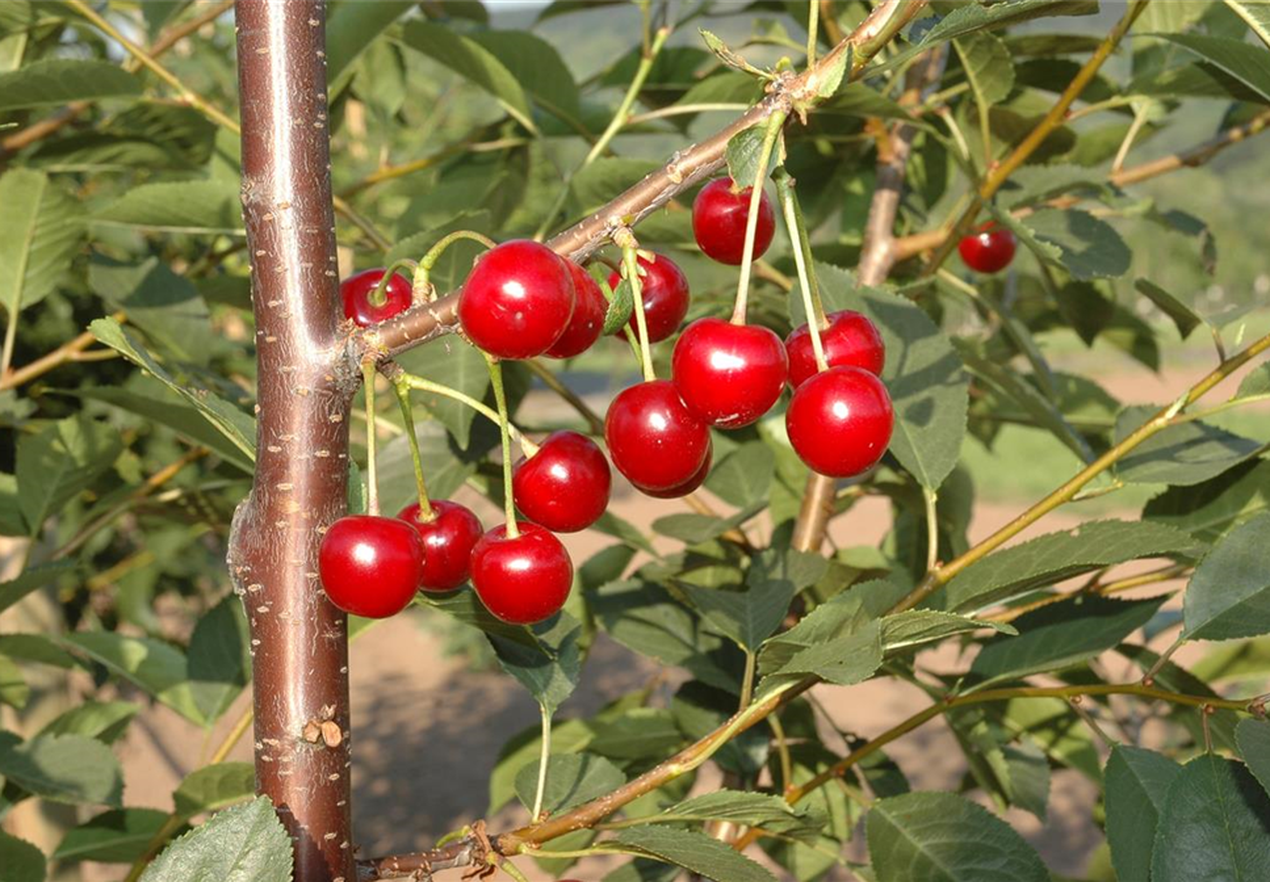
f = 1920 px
**width of the red cherry located at (x=516, y=299)?**
About 2.1 cm

**Length of the green cherry stem located at (x=755, y=215)?**
About 3.7 cm

**quick check: the red cherry located at (x=516, y=299) or the green leaf located at (x=1061, y=558) closer to cam?**
The red cherry

